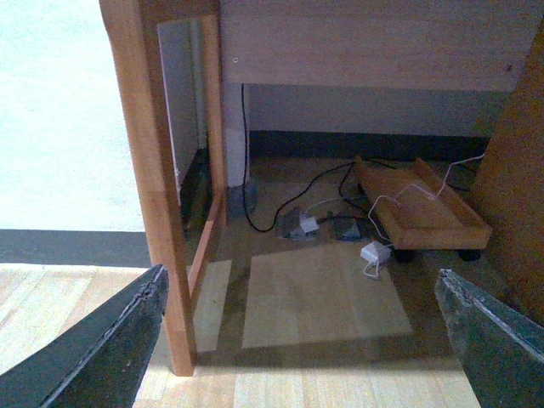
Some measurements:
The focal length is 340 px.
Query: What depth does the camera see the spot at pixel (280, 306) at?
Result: 0.769 m
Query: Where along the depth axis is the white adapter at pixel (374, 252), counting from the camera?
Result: 0.893 m
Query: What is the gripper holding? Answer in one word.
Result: Nothing
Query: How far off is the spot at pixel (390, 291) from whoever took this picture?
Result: 0.817 m
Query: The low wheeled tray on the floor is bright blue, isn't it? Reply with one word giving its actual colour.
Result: Brown
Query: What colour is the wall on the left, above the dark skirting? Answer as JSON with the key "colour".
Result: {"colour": "white"}
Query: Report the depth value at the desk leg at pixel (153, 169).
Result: 0.406 m
